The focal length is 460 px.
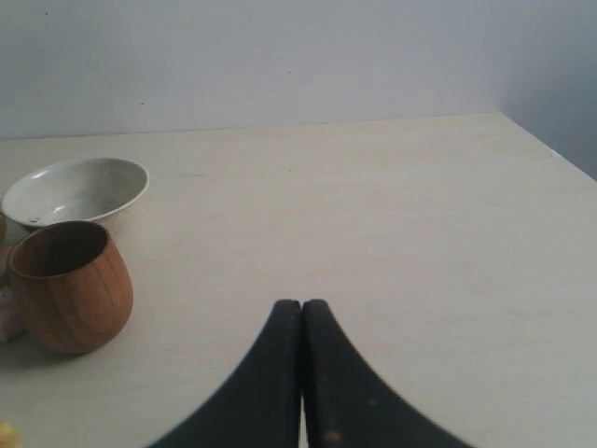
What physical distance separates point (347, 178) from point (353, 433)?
49.9 cm

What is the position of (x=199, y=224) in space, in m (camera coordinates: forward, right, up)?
(0.477, -0.102, -0.018)

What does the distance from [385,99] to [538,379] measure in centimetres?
46.4

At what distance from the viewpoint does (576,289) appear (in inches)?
15.29

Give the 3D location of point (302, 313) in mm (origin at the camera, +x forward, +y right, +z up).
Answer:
(107, 1, -25)

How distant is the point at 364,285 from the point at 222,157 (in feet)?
0.977

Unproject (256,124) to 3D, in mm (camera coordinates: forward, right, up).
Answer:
(684, -61, 123)

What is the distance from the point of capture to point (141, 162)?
59.6 cm

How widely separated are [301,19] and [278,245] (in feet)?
1.068

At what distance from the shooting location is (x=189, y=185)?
1.795 feet

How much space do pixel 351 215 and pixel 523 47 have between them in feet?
1.296

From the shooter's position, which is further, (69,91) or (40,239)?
(69,91)

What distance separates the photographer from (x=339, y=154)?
611 mm

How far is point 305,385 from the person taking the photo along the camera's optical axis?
0.329ft

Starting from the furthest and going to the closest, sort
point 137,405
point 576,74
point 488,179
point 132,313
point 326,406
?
point 576,74
point 488,179
point 132,313
point 137,405
point 326,406

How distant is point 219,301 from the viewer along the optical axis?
15.01 inches

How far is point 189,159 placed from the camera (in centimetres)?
60.6

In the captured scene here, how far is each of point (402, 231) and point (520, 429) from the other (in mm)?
212

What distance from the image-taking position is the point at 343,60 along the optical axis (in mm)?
642

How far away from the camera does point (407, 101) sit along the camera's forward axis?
0.691 meters

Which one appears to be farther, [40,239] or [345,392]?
[40,239]

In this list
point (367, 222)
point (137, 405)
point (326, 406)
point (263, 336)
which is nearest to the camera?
point (326, 406)

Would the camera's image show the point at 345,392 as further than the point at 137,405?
No
